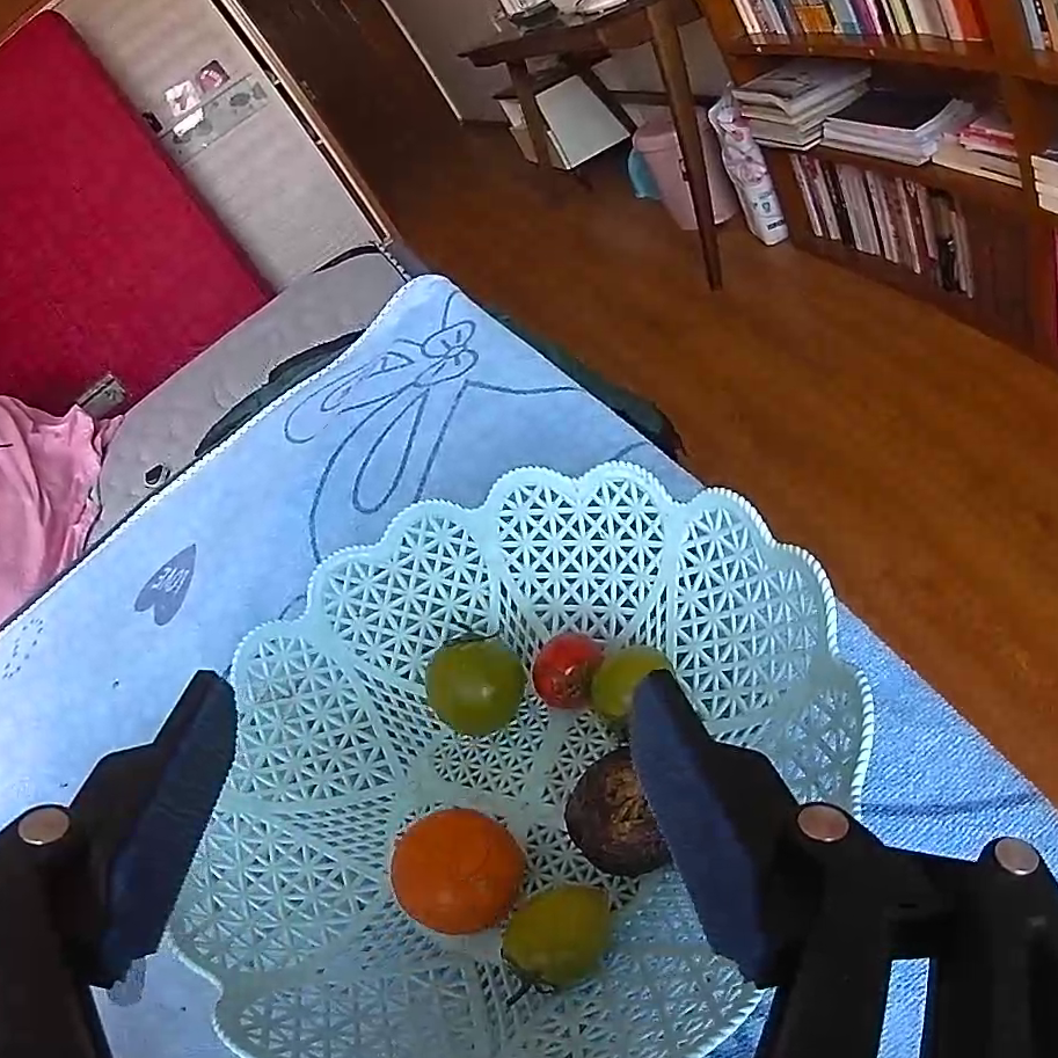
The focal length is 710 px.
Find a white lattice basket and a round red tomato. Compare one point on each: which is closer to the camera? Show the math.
White lattice basket: pixel (392, 1021), depth ≈ 15.9 cm
Round red tomato: pixel (566, 661), depth ≈ 22.7 cm
Comparison: 15.9 < 22.7
Answer: white lattice basket
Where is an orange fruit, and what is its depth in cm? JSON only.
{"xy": [457, 865], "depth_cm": 18.1}
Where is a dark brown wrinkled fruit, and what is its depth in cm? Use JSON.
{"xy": [611, 823], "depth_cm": 17.7}
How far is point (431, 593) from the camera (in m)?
0.275
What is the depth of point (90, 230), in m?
2.654
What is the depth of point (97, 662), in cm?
45.7
